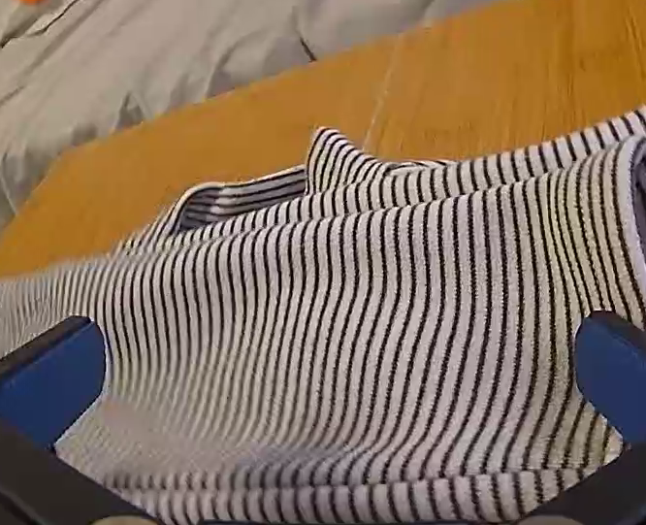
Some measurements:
(1) What's the distance from my viewpoint to pixel (403, 115)? I need it in cm.
Solution: 28.0
(2) What's the distance from my viewpoint to pixel (576, 217)? I need it in cm.
Solution: 14.6
(3) What's the distance from my viewpoint to pixel (92, 152)? I need it in cm.
Solution: 43.2
(4) What's the distance from my viewpoint to pixel (188, 7)? I need it in cm.
Solution: 81.4
(5) What's the distance from my viewpoint to pixel (27, 394)? I need it in cm.
Solution: 10.0
